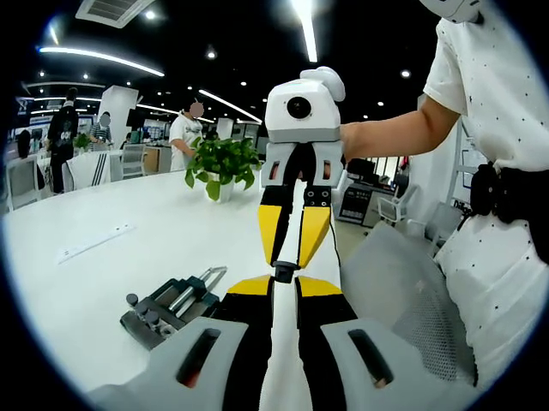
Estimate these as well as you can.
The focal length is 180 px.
- What is the depth value of the spot at pixel (312, 288)?
A: 27 millimetres
B: 89 millimetres
C: 163 millimetres
D: 49 millimetres
- B
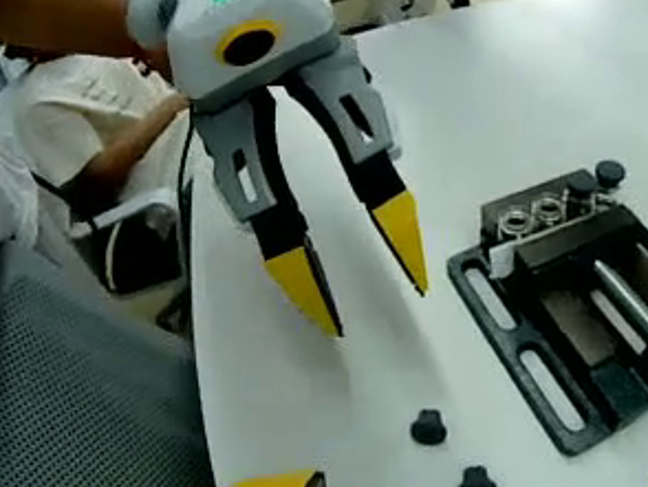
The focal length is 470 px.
- What is the depth value of the spot at pixel (179, 466)?
A: 141 millimetres
B: 265 millimetres
- B
